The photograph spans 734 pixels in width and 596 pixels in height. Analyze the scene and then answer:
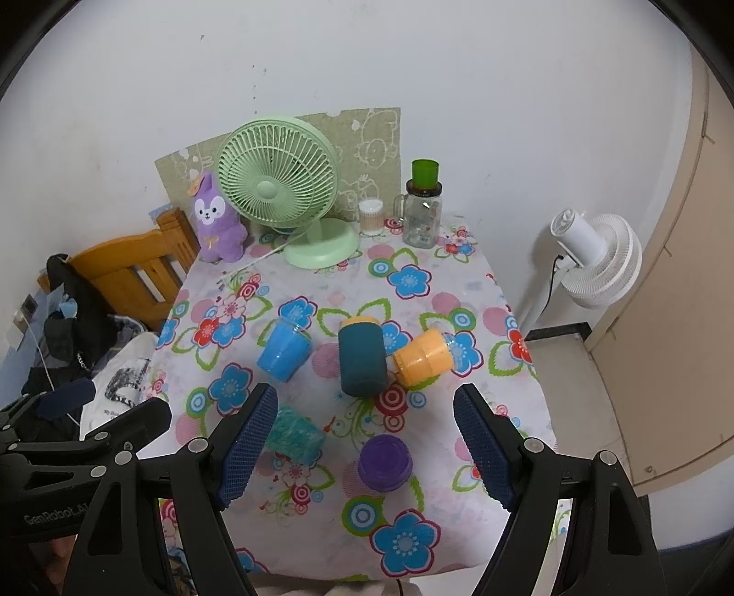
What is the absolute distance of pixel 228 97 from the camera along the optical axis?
41.3cm

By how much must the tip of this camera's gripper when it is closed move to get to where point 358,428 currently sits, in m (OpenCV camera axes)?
(-0.009, 0.120, 0.236)

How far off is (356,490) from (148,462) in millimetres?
309

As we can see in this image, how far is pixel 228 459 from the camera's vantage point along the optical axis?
71 millimetres

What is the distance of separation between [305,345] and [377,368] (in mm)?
111

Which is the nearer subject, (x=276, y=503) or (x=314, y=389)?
(x=276, y=503)

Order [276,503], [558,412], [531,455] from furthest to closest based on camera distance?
[558,412] → [276,503] → [531,455]

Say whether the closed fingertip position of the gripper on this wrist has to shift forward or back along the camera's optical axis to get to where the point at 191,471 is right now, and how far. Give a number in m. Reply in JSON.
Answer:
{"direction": "back", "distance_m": 0.067}

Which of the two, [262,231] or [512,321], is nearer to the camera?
[512,321]

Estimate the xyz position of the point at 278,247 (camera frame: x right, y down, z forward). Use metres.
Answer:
(-0.199, -0.151, 0.615)

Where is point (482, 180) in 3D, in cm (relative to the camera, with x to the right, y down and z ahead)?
(29.5, -33.4, 61.0)

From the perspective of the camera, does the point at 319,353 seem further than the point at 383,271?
No

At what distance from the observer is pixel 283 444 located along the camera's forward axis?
0.305 m

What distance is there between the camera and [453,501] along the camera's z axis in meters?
0.287

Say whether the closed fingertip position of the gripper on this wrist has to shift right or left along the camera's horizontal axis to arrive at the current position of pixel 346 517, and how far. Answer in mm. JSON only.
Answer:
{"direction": "left", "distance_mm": 25}

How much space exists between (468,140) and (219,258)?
0.661 meters

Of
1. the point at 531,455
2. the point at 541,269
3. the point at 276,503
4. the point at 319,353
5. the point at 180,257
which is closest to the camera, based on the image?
the point at 531,455

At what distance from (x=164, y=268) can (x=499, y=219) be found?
99.4 cm

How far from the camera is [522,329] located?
2.865 feet

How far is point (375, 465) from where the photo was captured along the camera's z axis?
26.2 cm

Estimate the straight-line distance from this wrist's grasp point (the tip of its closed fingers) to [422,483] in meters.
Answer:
0.264

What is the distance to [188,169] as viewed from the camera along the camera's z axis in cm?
52.2

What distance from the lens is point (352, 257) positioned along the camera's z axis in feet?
1.946

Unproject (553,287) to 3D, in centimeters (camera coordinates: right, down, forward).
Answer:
(54.5, -7.6, 68.7)

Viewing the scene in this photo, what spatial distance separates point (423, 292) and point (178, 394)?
0.487 m

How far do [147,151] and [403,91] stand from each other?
2.026ft

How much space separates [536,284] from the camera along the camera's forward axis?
902 millimetres
